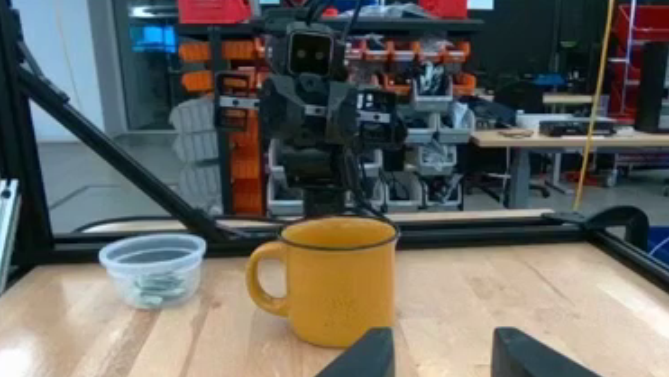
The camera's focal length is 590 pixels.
Query: How much further along its pointing direction must the tool tip go to reach the level of the cup at (321, 316), in centimeters?
Result: Around 35.1 centimeters forward.
Query: How far must I translate sideways so my jaws align with the cup at (321, 316), in centimeters?
Result: 6.4 centimeters to the left to line up with the cup at (321, 316).
